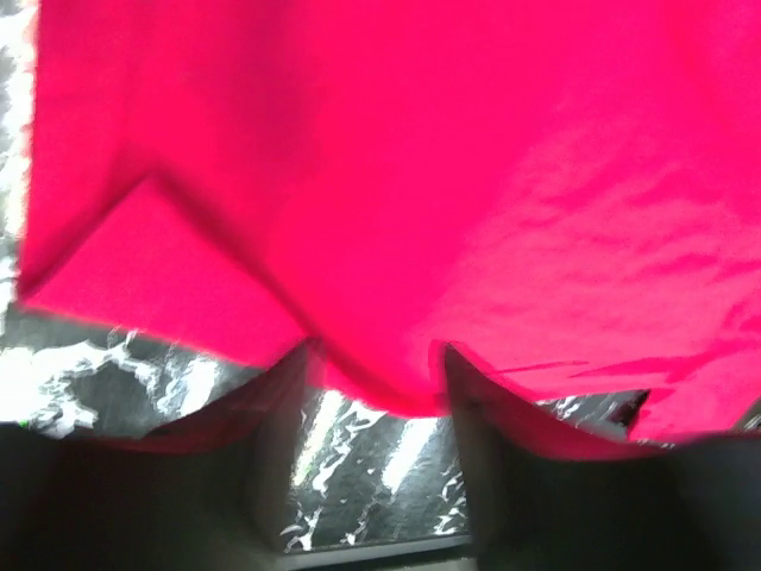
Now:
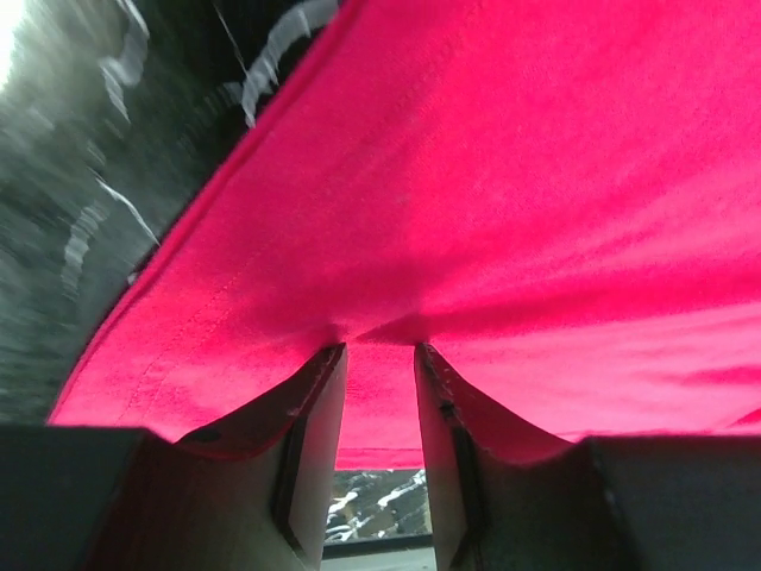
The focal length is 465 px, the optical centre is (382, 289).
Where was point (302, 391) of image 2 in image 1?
on the gripper
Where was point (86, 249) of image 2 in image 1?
out of view
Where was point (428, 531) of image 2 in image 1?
on the gripper
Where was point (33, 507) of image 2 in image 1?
on the gripper
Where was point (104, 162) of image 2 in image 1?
out of view
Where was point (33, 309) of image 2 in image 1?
out of view
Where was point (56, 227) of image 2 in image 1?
out of view
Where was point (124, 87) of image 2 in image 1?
out of view
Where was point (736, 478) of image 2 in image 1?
on the gripper
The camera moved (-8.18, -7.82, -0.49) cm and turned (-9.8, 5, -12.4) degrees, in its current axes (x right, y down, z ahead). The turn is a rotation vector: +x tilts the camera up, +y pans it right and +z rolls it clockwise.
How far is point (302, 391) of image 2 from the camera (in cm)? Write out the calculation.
Same point in image 1: it moves with the camera, so can't triangulate
Depth by eye ~ 9.7 cm
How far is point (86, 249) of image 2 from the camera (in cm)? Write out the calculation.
Same point in image 1: out of view, so can't triangulate
Depth by eye ~ 10.0 cm
